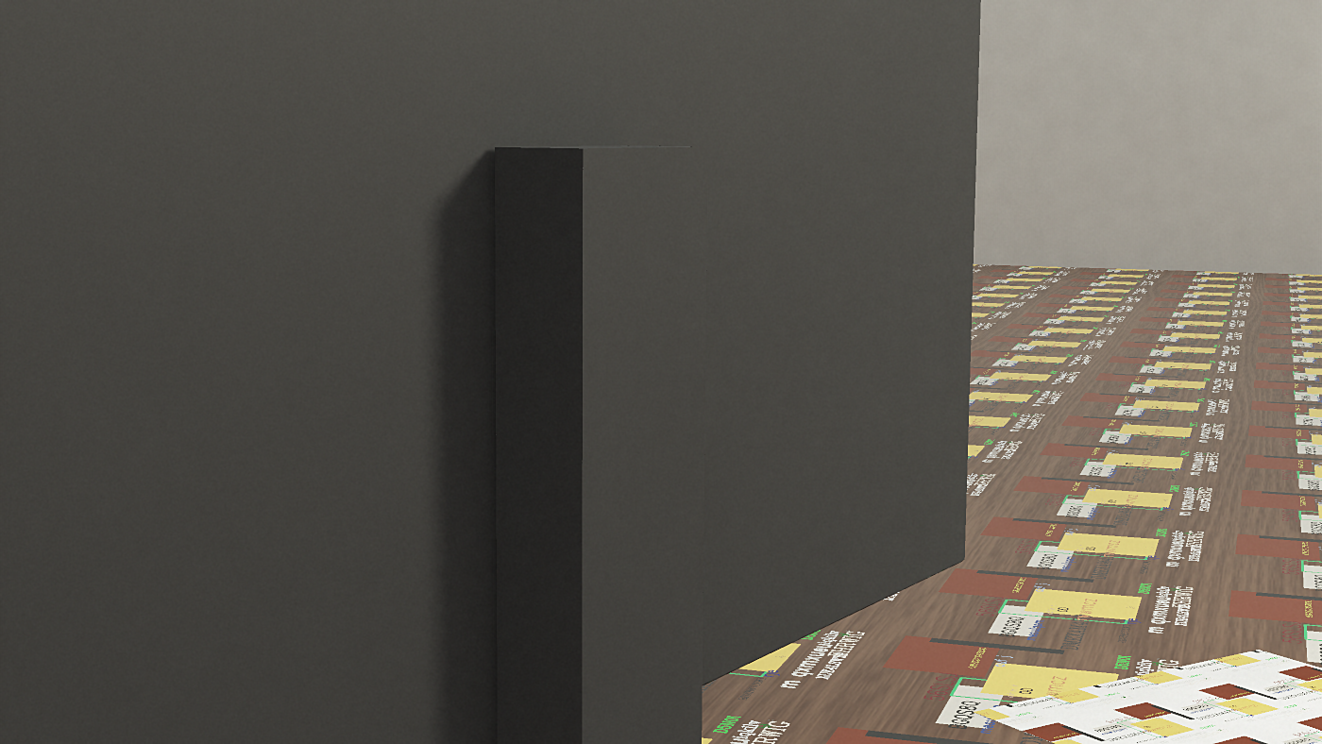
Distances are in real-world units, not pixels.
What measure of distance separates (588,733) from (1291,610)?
30.89 inches

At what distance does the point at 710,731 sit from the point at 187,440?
561mm

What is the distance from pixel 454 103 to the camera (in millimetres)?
428

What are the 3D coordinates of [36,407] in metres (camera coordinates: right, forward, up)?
(-0.111, 0.335, -0.006)

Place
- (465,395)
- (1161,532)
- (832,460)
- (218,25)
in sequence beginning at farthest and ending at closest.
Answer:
1. (1161,532)
2. (832,460)
3. (465,395)
4. (218,25)

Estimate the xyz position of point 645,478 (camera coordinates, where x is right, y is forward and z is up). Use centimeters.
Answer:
(-0.4, 45.9, -2.6)

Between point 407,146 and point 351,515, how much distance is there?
8.2cm

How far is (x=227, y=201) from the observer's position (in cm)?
37.0

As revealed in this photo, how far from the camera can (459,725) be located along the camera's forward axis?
1.467ft

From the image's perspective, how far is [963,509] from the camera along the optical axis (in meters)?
0.70

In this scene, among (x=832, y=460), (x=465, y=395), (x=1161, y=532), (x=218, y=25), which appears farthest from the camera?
(x=1161, y=532)

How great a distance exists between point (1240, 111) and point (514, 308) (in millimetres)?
3483

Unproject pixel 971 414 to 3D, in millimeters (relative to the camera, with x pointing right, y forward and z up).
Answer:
(309, 1876, -42)

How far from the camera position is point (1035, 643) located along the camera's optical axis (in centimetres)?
104.7

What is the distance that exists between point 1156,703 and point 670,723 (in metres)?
0.53

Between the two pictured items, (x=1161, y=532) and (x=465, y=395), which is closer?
(x=465, y=395)

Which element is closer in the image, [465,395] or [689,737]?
[465,395]

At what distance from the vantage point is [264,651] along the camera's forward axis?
38.9 centimetres

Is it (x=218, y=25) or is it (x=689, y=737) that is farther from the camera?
(x=689, y=737)

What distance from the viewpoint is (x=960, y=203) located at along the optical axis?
67.4 cm

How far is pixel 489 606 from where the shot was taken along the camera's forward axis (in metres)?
0.45

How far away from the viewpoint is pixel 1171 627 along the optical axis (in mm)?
1083
